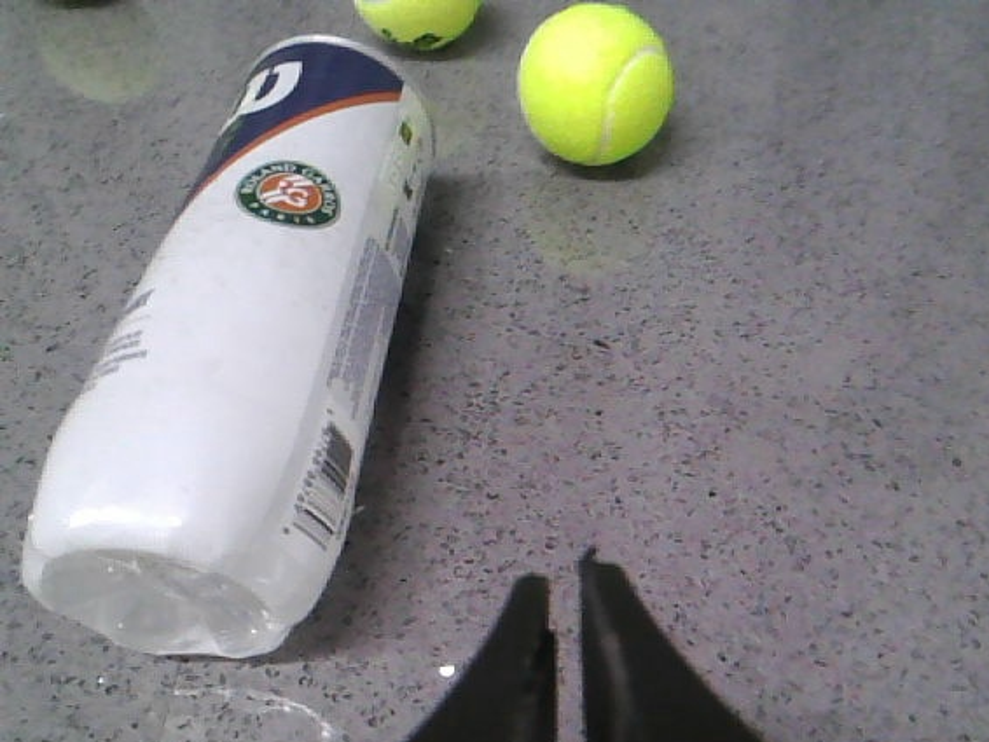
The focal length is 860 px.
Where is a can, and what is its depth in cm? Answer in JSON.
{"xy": [245, 365], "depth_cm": 21.5}
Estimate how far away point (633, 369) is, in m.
0.314
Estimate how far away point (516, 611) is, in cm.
10.0
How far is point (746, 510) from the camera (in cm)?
27.5
